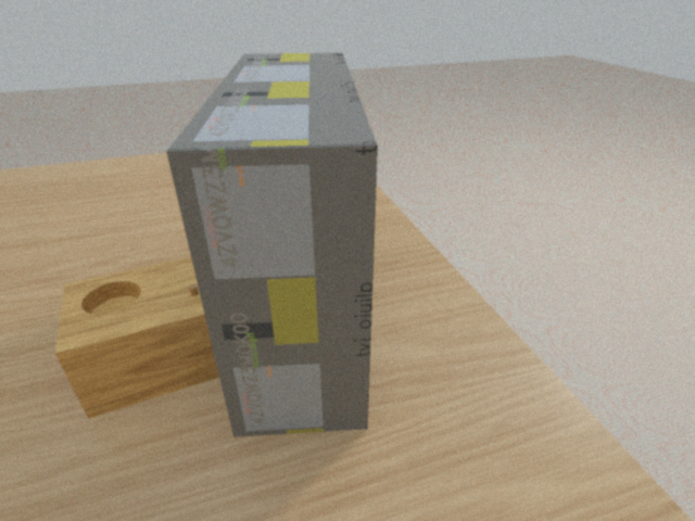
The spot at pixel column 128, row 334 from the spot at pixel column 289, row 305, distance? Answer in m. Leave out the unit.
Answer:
0.123
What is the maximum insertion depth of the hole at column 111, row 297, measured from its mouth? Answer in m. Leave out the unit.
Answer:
0.014
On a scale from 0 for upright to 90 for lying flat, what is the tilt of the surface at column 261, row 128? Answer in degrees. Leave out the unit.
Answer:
90
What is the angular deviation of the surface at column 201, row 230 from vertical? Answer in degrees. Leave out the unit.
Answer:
0
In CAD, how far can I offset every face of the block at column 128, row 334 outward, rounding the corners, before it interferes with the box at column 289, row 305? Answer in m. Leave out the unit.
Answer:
0.006
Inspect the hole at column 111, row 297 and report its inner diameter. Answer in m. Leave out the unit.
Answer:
0.039
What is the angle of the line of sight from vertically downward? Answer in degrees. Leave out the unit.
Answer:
57
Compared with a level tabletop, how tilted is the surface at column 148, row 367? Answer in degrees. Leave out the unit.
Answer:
90
